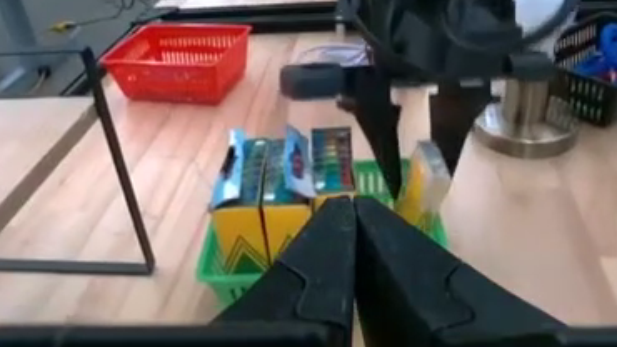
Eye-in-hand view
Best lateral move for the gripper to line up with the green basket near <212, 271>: left.
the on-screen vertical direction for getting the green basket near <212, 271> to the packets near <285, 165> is up
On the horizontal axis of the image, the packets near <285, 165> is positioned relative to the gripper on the left.
